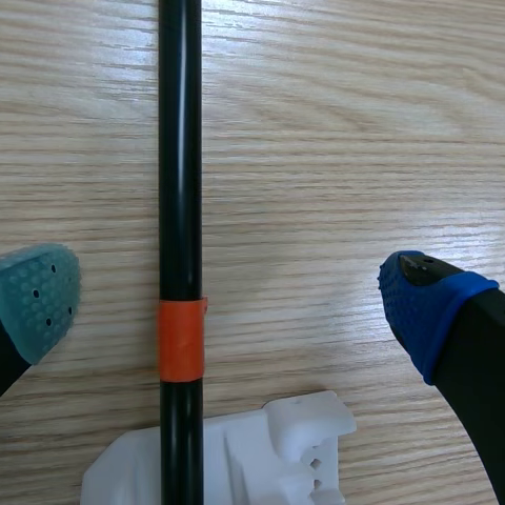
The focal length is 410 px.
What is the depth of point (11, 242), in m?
0.122
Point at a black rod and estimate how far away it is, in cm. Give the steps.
Location: (179, 159)
Edges: (159, 252), (201, 252)
Apparent span = 201 - 159 = 42 px
Actual span ≈ 1.2 cm
Distance from the camera = focal length · actual span / apparent span = 410 · 1.2 / 42 = 11.7 cm
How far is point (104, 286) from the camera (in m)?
0.130
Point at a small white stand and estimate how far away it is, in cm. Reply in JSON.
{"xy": [271, 451], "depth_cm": 13.2}
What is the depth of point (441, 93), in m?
0.157
